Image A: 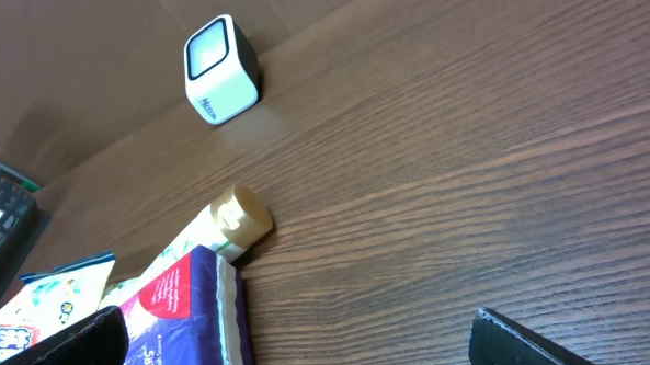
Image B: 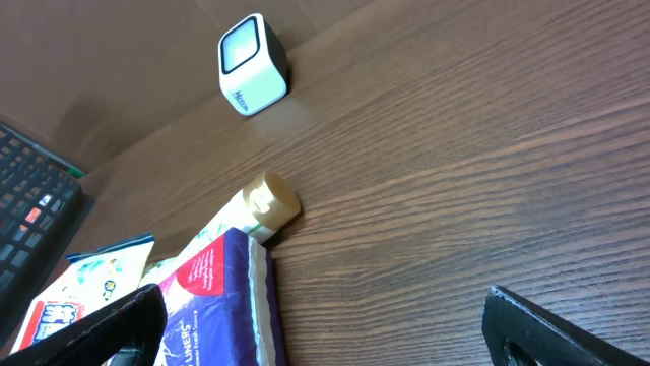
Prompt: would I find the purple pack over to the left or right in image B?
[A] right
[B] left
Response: B

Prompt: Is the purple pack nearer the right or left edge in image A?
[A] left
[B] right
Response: A

